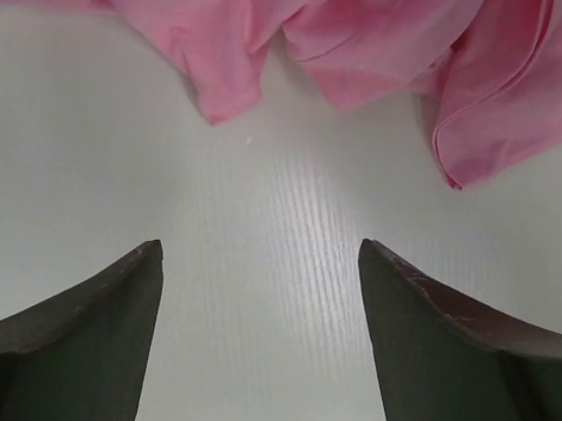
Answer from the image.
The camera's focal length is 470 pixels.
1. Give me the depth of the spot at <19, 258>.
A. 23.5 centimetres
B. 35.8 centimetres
A.
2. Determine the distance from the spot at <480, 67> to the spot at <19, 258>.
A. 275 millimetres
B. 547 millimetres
A.
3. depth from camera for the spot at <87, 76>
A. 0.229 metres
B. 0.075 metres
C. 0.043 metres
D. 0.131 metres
A.
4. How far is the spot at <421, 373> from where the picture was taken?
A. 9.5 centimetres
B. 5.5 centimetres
A.
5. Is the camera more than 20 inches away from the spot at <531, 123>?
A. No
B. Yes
A.
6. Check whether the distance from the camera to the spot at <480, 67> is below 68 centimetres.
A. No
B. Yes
B.
